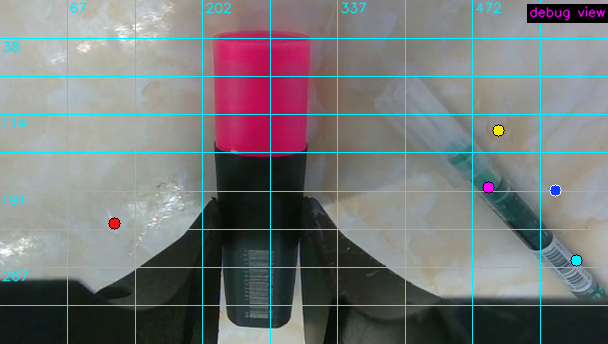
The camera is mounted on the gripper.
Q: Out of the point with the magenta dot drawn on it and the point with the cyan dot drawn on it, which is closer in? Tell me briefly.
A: That would be the point with the magenta dot drawn on it.
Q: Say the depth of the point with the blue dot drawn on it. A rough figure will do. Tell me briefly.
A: 0.16 metres from the camera.
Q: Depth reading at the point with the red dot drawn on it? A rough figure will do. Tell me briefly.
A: Its depth is about 0.15 metres.
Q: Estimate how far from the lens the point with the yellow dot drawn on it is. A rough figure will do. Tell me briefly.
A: Close to 0.15 metres.
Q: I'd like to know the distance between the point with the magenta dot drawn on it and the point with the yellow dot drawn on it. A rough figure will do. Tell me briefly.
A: About 0.02 metres, straight-line.
